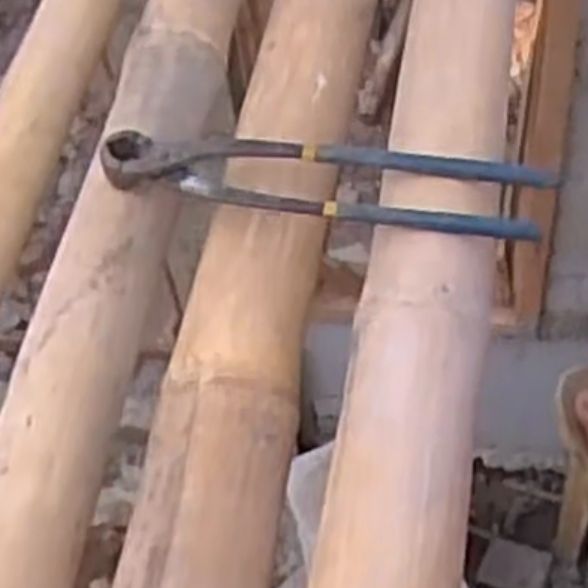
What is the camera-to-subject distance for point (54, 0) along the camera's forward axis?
0.713 metres

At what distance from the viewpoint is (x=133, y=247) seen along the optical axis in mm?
585

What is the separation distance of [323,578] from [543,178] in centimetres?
20.6

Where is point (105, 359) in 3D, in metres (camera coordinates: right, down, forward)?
(-0.085, 0.029, 0.549)

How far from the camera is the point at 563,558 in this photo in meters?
2.584

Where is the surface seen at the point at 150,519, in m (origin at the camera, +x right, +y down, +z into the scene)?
(-0.059, 0.093, 0.510)

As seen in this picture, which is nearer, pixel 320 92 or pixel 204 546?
pixel 204 546

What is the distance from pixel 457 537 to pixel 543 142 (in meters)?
1.216

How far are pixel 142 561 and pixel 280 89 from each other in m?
0.264

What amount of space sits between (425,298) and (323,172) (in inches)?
3.82

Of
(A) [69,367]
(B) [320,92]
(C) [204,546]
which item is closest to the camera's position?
(C) [204,546]

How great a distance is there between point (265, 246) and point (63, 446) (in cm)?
13.8

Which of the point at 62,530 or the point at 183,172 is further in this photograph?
the point at 183,172

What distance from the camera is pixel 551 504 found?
105.46 inches

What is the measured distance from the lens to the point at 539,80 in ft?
4.970

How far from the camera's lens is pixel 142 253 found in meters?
0.586

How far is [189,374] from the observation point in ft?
1.788

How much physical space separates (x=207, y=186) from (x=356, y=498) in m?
0.180

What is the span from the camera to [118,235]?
58.4cm

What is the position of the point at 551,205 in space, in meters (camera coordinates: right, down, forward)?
(0.374, -0.126, 1.640)

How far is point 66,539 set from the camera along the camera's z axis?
51.0 cm

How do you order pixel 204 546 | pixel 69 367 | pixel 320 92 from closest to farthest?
pixel 204 546 → pixel 69 367 → pixel 320 92
